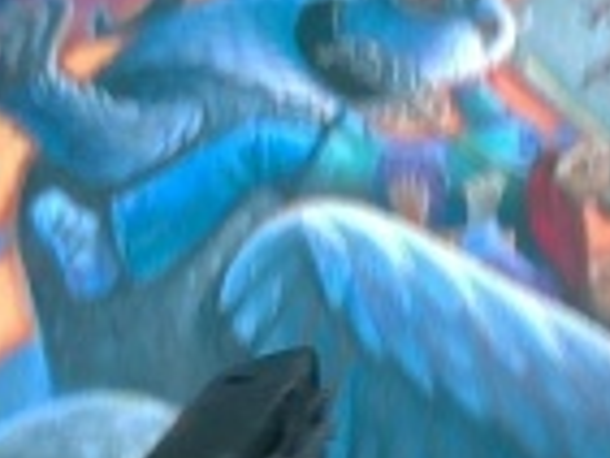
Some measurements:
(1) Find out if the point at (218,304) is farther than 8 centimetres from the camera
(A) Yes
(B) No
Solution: A
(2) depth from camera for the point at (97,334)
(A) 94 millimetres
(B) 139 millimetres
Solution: B
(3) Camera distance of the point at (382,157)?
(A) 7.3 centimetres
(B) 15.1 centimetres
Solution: B
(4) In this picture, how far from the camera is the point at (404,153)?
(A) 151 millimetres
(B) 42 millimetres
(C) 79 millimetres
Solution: A
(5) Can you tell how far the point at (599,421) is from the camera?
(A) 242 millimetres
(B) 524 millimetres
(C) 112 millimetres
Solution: C
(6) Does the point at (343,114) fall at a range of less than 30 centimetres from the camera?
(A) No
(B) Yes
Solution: B
